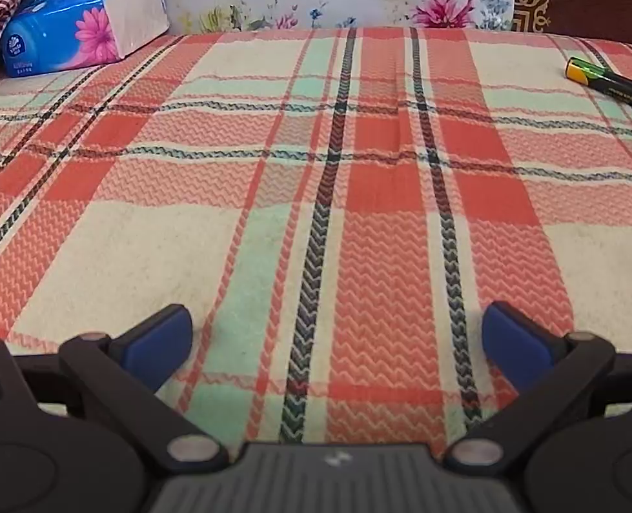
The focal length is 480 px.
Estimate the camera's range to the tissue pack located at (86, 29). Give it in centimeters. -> 32.4 cm
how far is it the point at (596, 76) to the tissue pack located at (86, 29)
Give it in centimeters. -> 38.7 cm
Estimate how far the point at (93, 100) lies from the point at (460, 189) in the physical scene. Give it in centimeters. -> 24.0 cm
